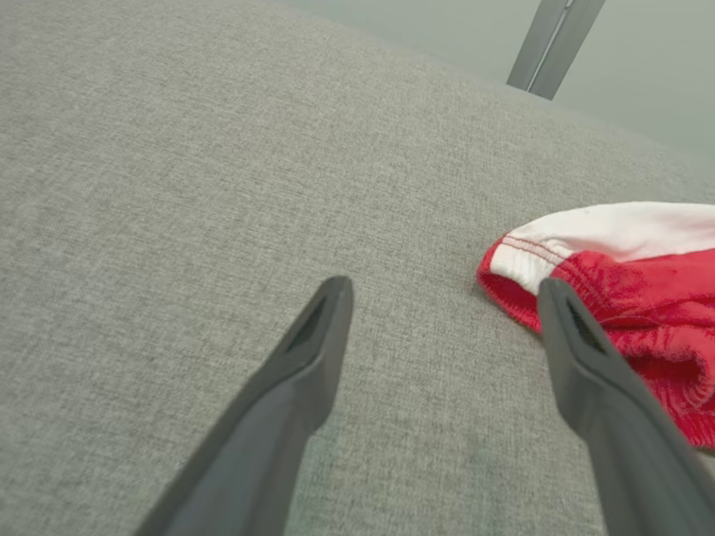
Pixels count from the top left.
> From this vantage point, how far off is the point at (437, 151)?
~0.243 meters
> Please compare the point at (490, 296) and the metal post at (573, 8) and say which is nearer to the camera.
the point at (490, 296)
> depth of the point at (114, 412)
~0.136 meters
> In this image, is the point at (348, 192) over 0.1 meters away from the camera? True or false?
true
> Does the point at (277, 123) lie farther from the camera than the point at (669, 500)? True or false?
true
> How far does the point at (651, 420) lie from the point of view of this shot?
~0.064 meters
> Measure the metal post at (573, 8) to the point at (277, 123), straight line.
~0.500 meters
